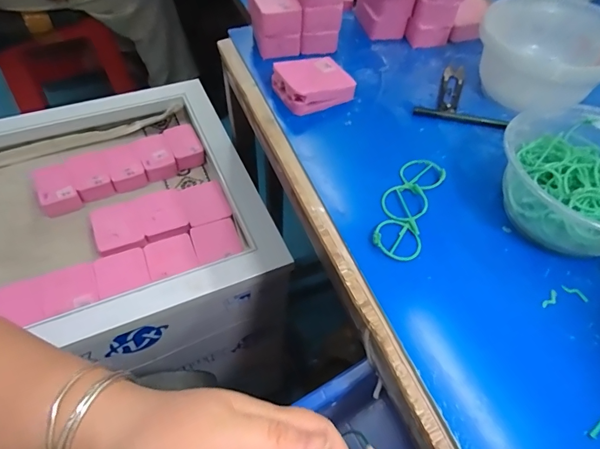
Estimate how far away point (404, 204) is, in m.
0.324
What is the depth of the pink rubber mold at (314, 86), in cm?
41.4
